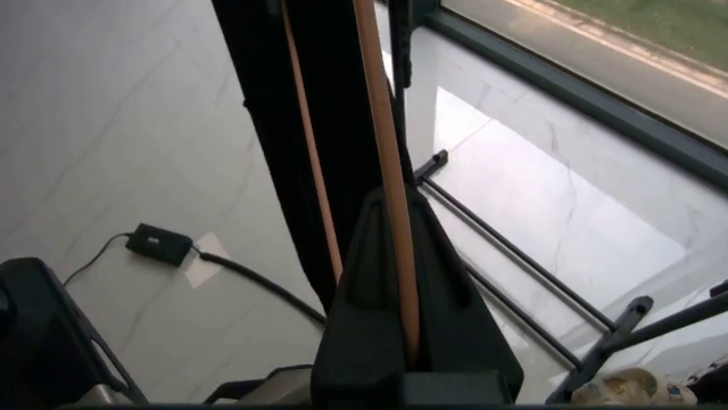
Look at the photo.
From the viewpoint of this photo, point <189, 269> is 116cm away.
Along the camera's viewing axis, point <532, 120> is 130cm out.
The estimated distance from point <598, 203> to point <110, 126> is 183cm.
